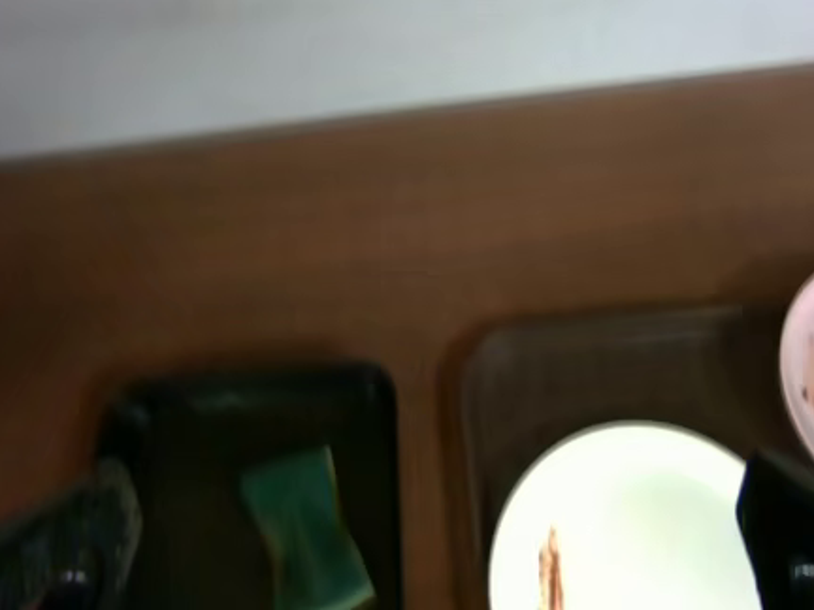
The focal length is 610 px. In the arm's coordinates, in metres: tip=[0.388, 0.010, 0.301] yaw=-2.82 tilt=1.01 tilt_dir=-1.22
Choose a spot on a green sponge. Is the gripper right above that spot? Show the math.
Green sponge: pixel (287, 488)
Spot straight below the gripper: (470, 607)
Error right in the picture ~ -0.118 m
Error up in the picture ~ 0.068 m
Picture right, in the arm's axes = (cos(yaw), sin(yaw)) = (cos(-2.82), sin(-2.82)) = (-0.949, -0.316)
Picture up, in the arm's axes = (-sin(yaw), cos(yaw)) = (0.316, -0.949)
Move = error right * picture right + error up * picture up = -0.118 * (-0.949, -0.316) + 0.068 * (0.316, -0.949) = (0.133, -0.027) m
Target = tip + move = (0.388, 0.010) + (0.133, -0.027) = (0.521, -0.017) m
Distance to move = sqrt(0.133**2 + (-0.027)**2) = 0.136 m
Lined up (within 0.02 m)? 0.136 >= 0.02, so no
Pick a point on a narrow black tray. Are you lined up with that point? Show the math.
Narrow black tray: pixel (200, 424)
Spot straight below the gripper: (470, 607)
Error right in the picture ~ -0.184 m
Error up in the picture ~ 0.111 m
Picture right, in the arm's axes = (cos(yaw), sin(yaw)) = (cos(-2.82), sin(-2.82)) = (-0.949, -0.316)
Picture up, in the arm's axes = (-sin(yaw), cos(yaw)) = (0.316, -0.949)
Move = error right * picture right + error up * picture up = -0.184 * (-0.949, -0.316) + 0.111 * (0.316, -0.949) = (0.210, -0.047) m
Target = tip + move = (0.388, 0.010) + (0.210, -0.047) = (0.598, -0.037) m
Distance to move = sqrt(0.210**2 + (-0.047)**2) = 0.215 m
Lined up (within 0.02 m)? 0.215 >= 0.02, so no
